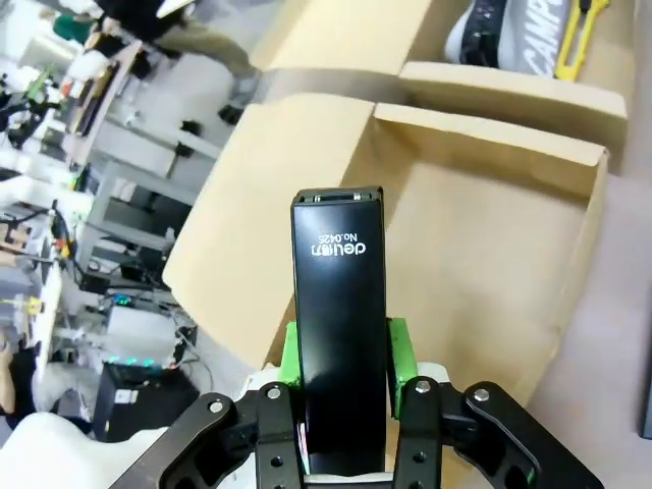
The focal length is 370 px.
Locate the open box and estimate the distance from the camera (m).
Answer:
(489, 256), 0.284 m

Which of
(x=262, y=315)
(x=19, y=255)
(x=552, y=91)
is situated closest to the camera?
(x=552, y=91)

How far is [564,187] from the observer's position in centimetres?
24.1

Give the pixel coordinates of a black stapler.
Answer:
[338, 317]

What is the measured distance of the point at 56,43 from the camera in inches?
134.53

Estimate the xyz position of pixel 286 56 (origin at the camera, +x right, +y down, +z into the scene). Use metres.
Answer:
(-0.043, -0.212, 0.364)

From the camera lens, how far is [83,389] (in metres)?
1.717

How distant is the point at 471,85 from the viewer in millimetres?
228

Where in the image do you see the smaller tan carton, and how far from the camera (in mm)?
(509,86), 209 mm

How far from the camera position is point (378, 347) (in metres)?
0.113

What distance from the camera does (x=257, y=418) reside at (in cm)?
10.0

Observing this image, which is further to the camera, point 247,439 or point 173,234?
point 173,234

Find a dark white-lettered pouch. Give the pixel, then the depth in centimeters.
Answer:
(509, 31), 23.2 centimeters

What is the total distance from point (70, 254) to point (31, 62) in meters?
4.114

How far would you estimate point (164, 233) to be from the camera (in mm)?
1942

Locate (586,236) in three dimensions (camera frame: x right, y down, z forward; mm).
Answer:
(149, -9, 176)

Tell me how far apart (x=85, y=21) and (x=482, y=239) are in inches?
176.42

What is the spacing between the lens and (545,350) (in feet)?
0.784

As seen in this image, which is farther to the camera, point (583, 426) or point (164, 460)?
point (583, 426)

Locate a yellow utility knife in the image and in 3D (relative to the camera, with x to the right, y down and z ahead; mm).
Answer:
(573, 42), at (239, -203, 261)

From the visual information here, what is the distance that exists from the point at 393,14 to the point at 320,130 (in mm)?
135

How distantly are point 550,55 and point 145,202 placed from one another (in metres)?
2.446
